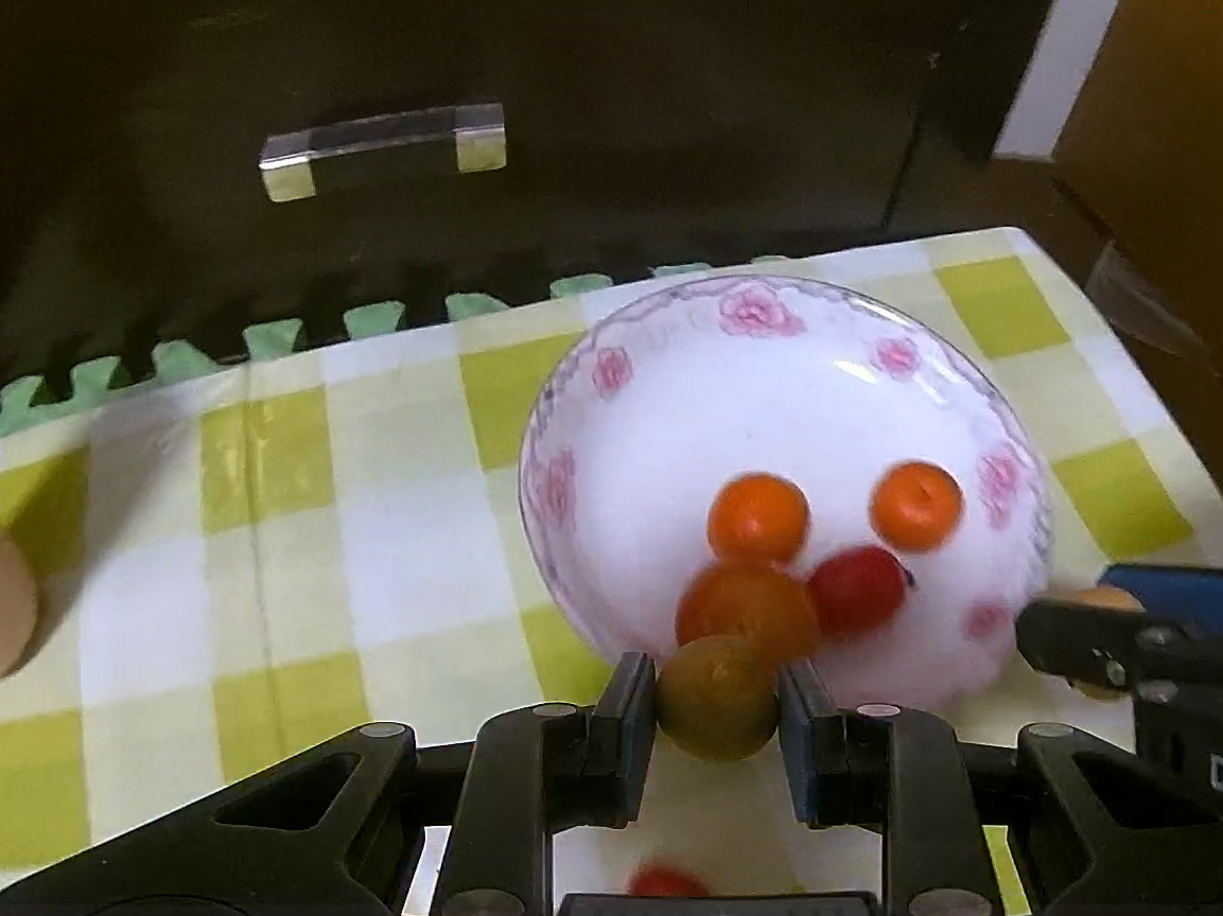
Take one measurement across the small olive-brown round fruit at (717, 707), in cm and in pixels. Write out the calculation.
Physical span ~ 2.3 cm
Edges: (717, 636), (717, 760)
Span in the image = 760 - 636 = 124 px
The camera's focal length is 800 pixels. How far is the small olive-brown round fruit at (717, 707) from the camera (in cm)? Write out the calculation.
Depth = focal length * physical span / span in the image = 800 * 2.3 / 124 = 14.8 cm
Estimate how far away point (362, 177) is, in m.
0.25
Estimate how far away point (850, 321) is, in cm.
30.8
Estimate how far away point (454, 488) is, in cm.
27.5
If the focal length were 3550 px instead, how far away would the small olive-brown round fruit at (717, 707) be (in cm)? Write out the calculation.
Depth = focal length * physical span / span in the image = 3550 * 2.3 / 124 = 65.8 cm
